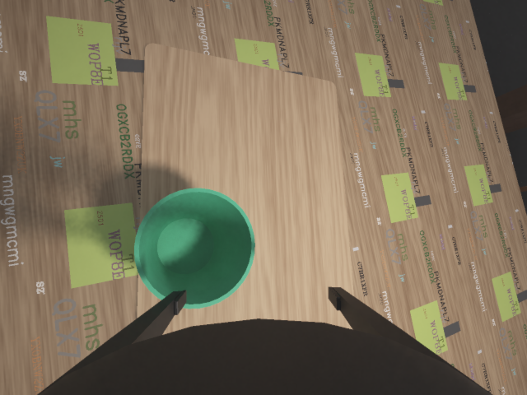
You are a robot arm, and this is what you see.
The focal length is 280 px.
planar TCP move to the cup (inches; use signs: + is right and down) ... [-2.5, -0.3]
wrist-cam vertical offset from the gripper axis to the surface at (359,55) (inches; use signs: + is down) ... -10.8
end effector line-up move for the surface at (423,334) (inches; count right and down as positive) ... [9.1, 5.1]
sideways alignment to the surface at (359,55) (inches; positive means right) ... 6.1
